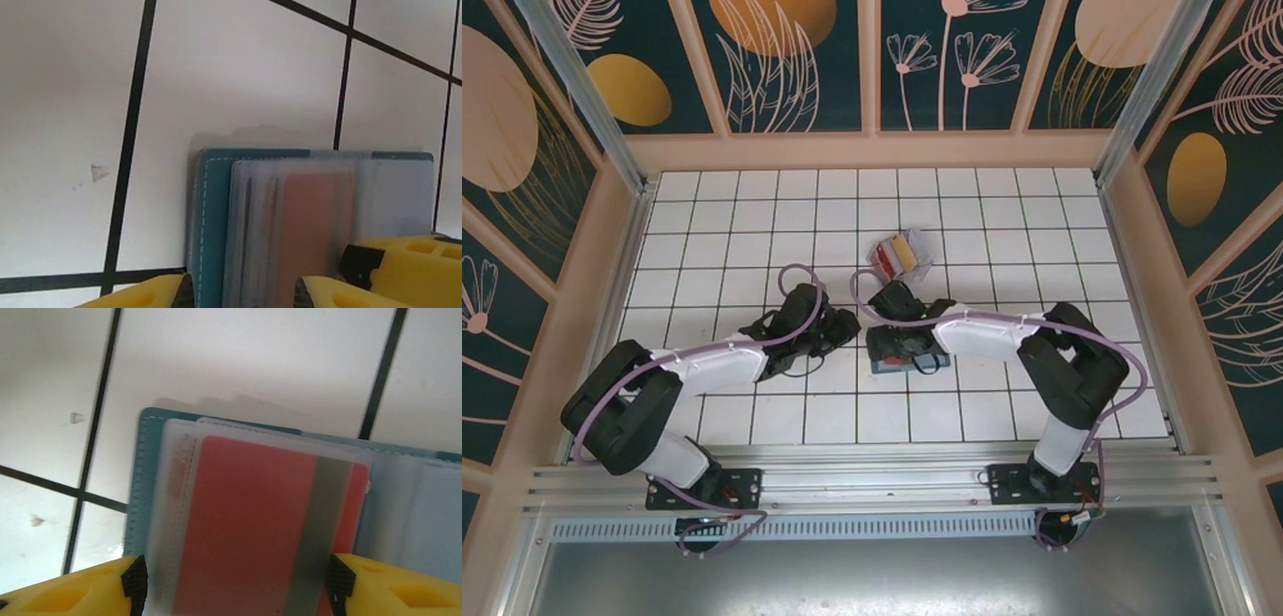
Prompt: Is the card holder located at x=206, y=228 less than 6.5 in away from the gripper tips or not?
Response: Yes.

